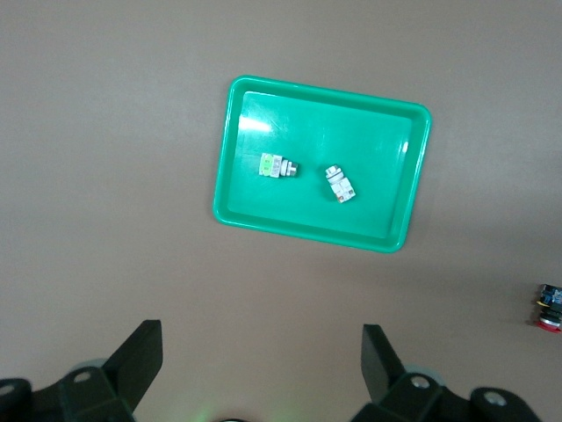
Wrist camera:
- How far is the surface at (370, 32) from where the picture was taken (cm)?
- Approx. 56 centimetres.
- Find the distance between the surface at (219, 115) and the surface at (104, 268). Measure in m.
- Approx. 0.36 metres.
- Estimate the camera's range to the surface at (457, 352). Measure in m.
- Approx. 0.64 metres.
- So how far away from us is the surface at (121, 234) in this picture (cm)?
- Approx. 64 centimetres.
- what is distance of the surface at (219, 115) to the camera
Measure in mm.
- Approx. 592 millimetres.
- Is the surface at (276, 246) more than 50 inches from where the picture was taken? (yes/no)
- No.
